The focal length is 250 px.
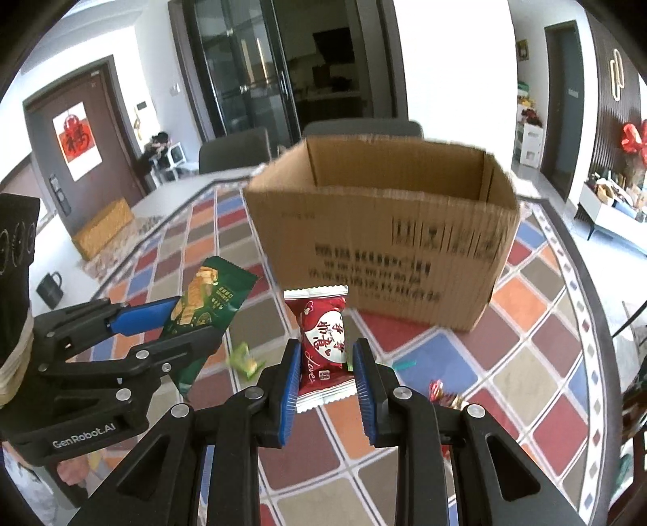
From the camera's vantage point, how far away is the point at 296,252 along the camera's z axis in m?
0.239

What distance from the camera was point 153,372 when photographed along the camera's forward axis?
3.37 inches

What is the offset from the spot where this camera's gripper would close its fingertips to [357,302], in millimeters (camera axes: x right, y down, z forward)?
(31, -12, 134)

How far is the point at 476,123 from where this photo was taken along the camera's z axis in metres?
0.928

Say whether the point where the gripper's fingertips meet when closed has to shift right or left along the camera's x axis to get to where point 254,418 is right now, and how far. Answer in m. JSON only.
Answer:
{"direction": "left", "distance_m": 0.024}

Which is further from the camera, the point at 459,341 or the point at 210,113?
the point at 210,113

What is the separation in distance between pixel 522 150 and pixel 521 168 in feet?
0.979

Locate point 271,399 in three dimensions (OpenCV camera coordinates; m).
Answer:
(-0.018, 0.039, 0.073)

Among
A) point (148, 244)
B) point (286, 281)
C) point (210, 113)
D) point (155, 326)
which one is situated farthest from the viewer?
point (210, 113)

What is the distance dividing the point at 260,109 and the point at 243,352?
69.74 inches

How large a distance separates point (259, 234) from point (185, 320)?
0.131 m

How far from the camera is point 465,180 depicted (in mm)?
245

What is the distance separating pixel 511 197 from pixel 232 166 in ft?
3.178

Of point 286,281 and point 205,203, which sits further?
point 205,203

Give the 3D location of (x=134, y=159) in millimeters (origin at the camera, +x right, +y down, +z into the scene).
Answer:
(-1736, -1072, 1544)

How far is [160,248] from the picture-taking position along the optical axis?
476 millimetres

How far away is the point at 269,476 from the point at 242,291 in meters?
0.167

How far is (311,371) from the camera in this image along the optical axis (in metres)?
0.103

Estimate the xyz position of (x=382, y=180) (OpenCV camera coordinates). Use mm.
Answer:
(70, -124, 294)

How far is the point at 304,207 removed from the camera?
19.3 centimetres

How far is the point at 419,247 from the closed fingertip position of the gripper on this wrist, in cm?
10.2

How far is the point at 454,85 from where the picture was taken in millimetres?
830

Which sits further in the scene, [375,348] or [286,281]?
[286,281]

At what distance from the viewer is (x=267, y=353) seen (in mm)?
256

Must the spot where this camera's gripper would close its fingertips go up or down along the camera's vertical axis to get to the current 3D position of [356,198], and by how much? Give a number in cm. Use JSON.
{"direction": "up", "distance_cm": 9.3}

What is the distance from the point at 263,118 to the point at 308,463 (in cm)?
189.3

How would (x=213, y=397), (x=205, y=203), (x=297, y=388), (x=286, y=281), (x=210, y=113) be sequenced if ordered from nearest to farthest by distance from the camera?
1. (x=297, y=388)
2. (x=213, y=397)
3. (x=286, y=281)
4. (x=205, y=203)
5. (x=210, y=113)
